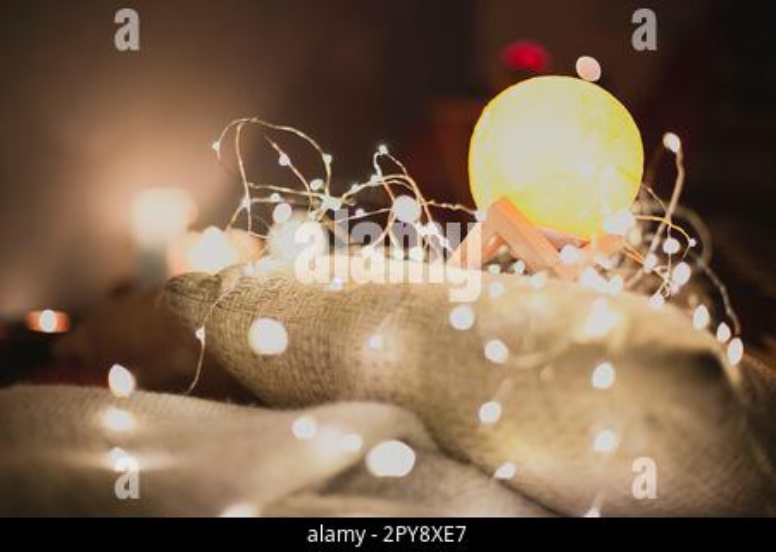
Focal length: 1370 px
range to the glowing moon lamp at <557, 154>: 91.3cm
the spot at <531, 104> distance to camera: 92.4cm
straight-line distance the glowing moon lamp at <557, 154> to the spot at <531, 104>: 4.0cm
